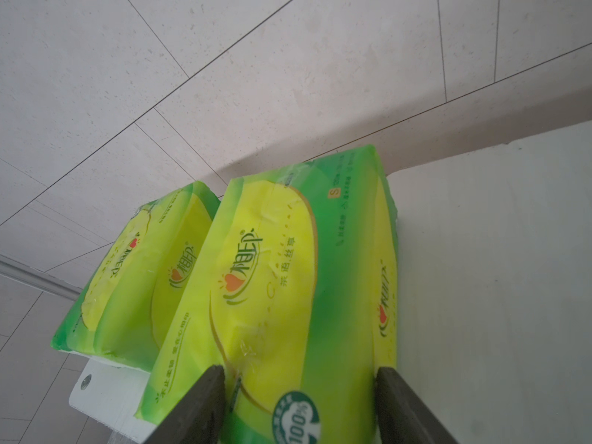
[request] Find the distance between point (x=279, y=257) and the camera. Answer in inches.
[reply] 4.2in
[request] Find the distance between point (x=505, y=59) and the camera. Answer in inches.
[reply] 8.3in
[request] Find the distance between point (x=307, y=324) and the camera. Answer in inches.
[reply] 3.3in
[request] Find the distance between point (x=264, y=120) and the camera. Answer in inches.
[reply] 11.0in
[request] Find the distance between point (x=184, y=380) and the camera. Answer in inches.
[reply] 3.8in
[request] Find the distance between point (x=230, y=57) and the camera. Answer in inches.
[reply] 9.3in
